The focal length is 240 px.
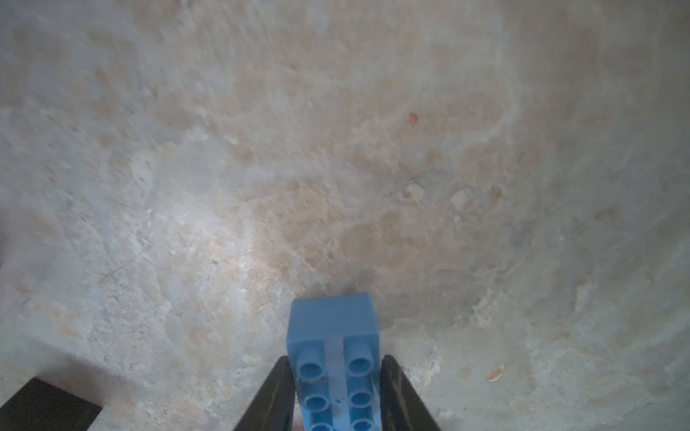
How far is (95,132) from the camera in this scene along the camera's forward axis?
0.236ft

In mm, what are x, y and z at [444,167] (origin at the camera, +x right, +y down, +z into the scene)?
(36, -19, 80)

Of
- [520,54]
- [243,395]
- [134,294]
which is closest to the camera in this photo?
[520,54]

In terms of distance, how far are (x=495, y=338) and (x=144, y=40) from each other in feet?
0.538

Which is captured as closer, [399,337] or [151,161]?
[151,161]

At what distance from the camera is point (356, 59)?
67 millimetres

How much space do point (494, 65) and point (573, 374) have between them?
0.149 meters

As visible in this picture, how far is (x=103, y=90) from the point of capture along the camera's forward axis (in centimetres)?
6.8

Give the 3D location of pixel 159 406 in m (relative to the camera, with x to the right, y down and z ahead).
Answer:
(-0.088, 0.083, 0.121)

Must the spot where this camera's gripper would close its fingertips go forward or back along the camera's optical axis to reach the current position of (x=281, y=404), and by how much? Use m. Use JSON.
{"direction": "back", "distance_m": 0.022}

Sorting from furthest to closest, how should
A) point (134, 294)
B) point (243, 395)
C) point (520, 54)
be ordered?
point (243, 395) → point (134, 294) → point (520, 54)

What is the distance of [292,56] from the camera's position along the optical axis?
2.63 inches

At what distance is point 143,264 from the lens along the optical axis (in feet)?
0.293

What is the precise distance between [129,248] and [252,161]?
55 mm

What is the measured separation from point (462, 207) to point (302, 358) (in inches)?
2.90

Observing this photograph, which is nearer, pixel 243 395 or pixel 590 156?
pixel 590 156

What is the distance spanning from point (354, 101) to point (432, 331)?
94mm

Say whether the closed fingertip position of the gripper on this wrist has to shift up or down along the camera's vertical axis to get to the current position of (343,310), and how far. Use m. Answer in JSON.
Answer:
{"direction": "up", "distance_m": 0.022}

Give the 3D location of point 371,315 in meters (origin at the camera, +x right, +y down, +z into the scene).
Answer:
(0.013, 0.029, 0.087)

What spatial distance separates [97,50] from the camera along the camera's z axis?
6.4cm

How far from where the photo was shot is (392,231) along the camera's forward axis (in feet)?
0.290

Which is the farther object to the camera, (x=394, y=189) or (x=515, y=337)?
(x=515, y=337)

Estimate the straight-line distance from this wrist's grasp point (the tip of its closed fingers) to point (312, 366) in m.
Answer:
0.014

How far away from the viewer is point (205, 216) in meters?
0.083

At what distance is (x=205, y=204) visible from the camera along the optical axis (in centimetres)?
8.2

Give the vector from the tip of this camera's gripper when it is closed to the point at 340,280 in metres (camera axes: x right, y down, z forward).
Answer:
(0.002, -0.031, 0.000)
